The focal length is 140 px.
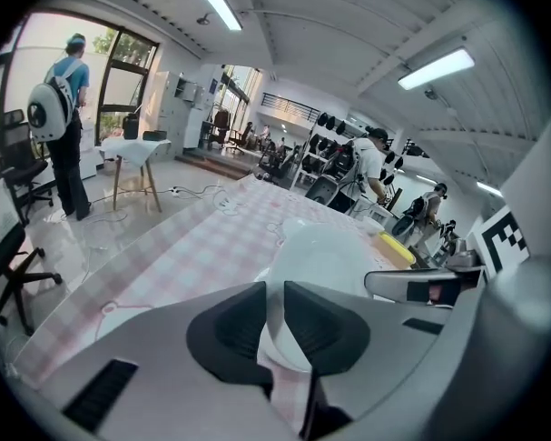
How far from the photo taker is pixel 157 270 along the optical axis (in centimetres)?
13.5

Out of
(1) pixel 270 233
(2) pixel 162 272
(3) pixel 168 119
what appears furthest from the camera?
(3) pixel 168 119

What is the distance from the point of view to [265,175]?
2582 mm

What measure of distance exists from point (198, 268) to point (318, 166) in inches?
109.15

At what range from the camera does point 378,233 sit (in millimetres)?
423

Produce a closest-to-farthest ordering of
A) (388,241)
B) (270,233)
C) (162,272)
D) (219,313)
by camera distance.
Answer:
1. (219,313)
2. (162,272)
3. (270,233)
4. (388,241)

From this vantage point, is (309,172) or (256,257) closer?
(256,257)

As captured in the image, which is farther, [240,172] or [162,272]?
[240,172]

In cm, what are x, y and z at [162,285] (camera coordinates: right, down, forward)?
(-13.1, 7.7, 12.5)

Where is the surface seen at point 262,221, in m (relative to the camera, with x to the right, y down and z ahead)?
(-0.030, 0.002, 0.321)

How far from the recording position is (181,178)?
2.001 m

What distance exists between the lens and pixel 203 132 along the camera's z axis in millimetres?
3274

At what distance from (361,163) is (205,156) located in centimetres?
337.8

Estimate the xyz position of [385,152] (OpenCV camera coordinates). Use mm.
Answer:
(2334, -1419, 2276)

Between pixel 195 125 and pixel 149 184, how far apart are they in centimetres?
279.2

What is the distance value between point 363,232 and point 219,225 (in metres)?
0.529

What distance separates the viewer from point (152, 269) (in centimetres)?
13.2

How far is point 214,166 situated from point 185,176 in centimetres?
87.0

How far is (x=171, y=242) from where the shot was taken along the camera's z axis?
0.572 ft

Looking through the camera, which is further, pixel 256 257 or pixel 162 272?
pixel 256 257

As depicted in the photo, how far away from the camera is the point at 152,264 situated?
0.452 ft

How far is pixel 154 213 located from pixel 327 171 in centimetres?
192.7

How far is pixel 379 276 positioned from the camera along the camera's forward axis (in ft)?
0.412
